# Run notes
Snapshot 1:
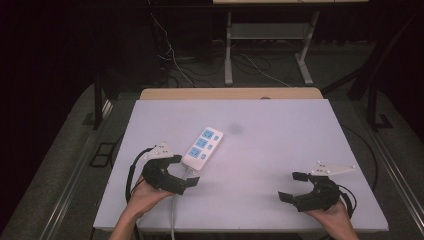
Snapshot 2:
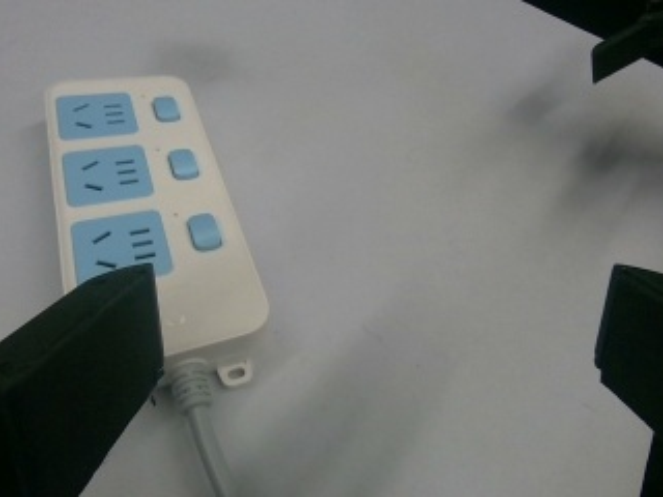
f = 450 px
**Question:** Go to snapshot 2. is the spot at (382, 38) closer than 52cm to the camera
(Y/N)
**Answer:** Y

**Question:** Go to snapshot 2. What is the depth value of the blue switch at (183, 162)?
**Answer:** Roughly 21.1cm.

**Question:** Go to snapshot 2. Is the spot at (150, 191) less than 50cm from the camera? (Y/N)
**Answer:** Y

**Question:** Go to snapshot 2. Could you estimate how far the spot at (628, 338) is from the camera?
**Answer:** Close to 7.7cm.

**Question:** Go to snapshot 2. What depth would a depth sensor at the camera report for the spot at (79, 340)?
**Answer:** 6.6cm from the camera.

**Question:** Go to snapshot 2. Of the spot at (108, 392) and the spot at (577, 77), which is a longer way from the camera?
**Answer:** The spot at (577, 77) is deeper.

